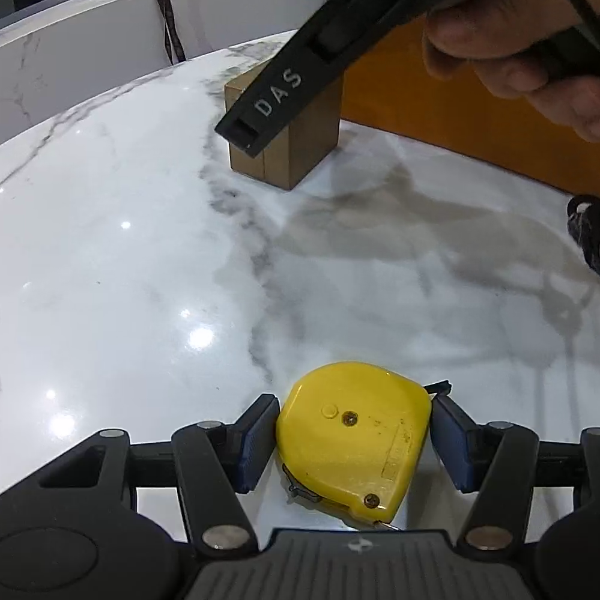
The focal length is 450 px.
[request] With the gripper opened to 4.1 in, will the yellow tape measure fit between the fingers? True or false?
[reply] true
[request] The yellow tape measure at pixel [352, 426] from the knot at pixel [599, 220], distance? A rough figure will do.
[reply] 5 in
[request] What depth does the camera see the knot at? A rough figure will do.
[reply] 6 in
